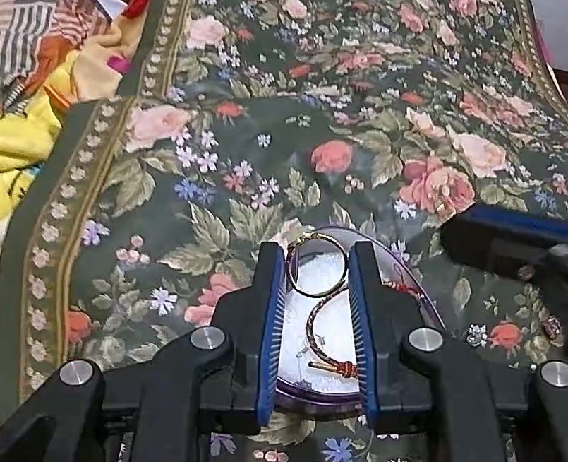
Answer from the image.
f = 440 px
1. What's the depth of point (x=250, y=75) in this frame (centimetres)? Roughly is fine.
46 centimetres
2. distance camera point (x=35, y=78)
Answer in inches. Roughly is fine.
25 inches
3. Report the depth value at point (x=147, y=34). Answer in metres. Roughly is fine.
0.46 metres
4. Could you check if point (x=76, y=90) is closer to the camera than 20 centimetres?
no
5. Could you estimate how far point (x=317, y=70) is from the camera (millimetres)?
475 millimetres
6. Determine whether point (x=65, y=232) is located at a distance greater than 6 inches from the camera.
yes
